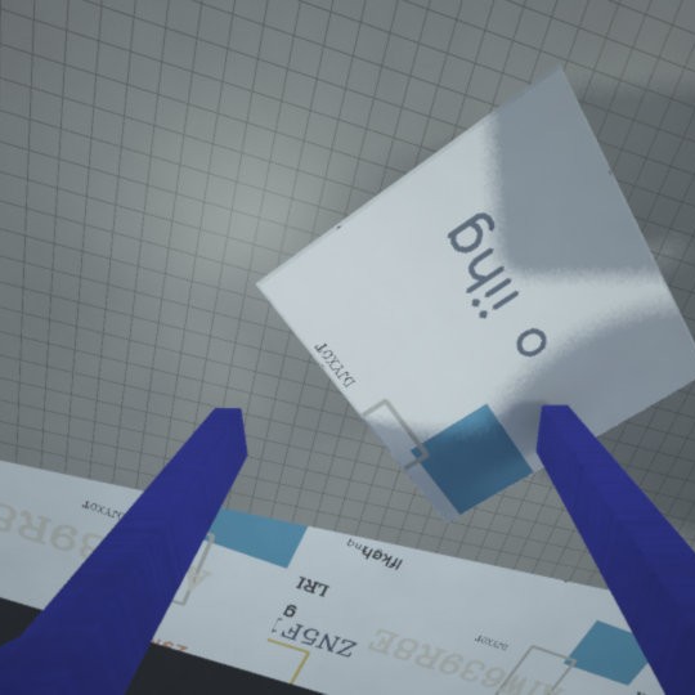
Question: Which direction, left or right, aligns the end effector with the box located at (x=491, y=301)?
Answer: right

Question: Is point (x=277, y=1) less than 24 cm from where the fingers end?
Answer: Yes

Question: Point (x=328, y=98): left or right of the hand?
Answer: left

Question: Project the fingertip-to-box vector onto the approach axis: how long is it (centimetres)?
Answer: 0.6

